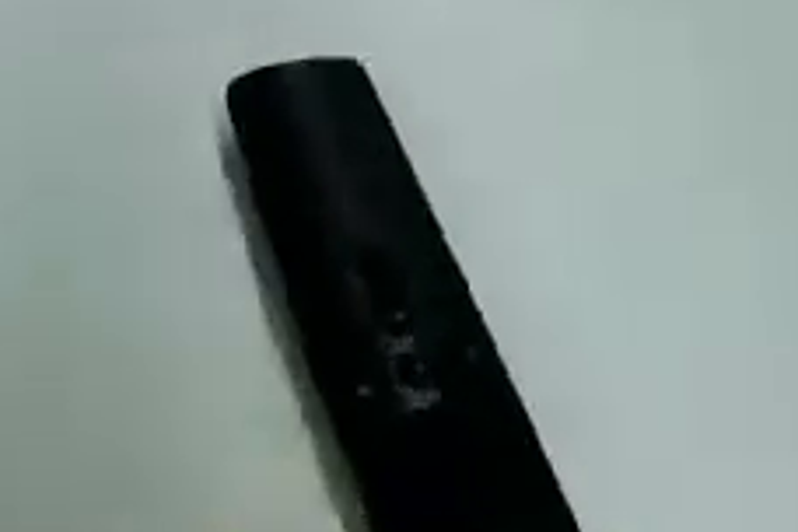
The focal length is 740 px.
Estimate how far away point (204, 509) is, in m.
0.141
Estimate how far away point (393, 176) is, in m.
0.159
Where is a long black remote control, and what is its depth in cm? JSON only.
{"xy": [463, 505], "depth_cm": 12.0}
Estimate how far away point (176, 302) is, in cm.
16.1
